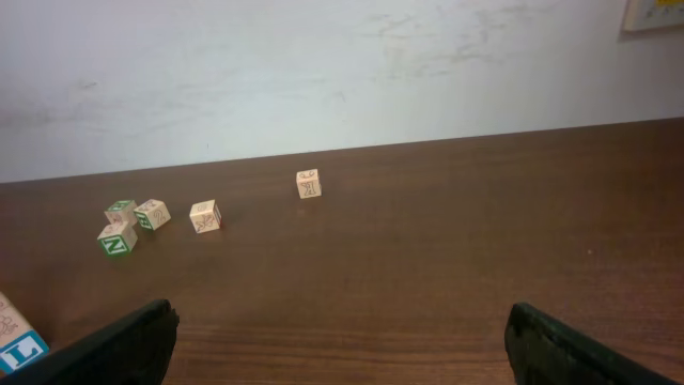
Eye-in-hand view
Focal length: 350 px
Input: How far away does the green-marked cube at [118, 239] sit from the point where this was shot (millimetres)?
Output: Around 434 millimetres
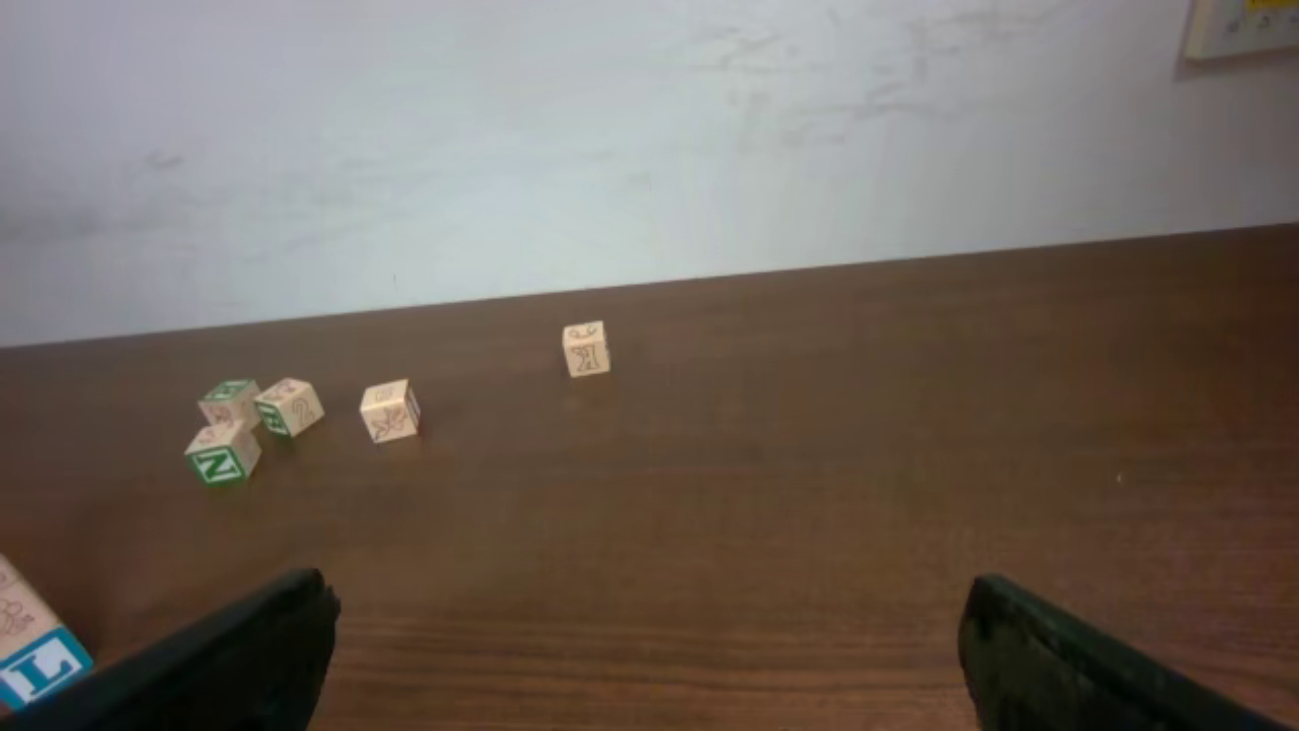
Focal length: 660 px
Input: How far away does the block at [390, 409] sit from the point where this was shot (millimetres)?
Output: Around 447 millimetres
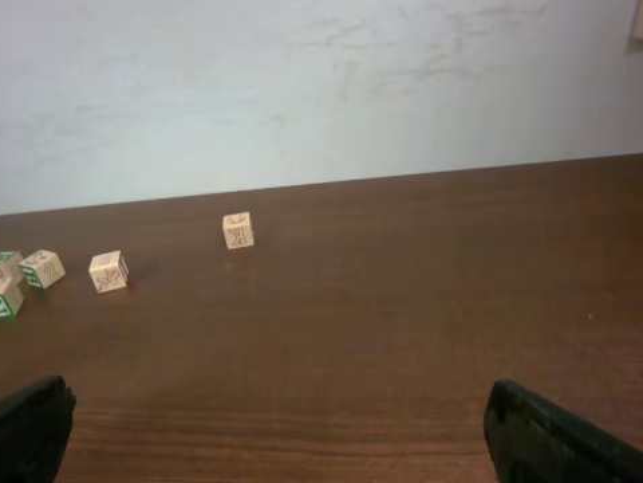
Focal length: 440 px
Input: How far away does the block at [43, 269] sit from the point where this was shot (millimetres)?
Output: Around 477 millimetres
